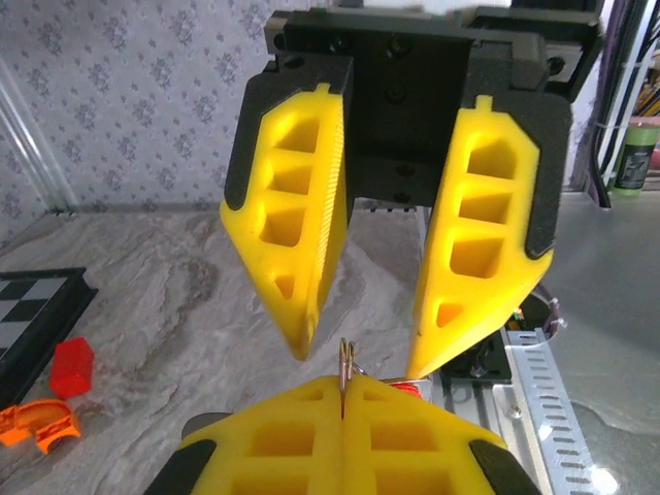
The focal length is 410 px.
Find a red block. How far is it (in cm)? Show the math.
Position in the image: (74, 355)
Endpoints: (69, 397), (74, 339)
Apparent span = √((74 - 69)² + (397 - 339)²) = 58 px
Real span ≈ 6.4 cm
Distance = focal length × real span / apparent span = 410 × 6.4 / 58 = 45.2 cm
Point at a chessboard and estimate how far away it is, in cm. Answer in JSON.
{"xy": [42, 303], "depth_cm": 50.1}
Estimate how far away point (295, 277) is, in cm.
9.3
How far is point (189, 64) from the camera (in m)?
0.67
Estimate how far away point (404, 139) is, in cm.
13.4
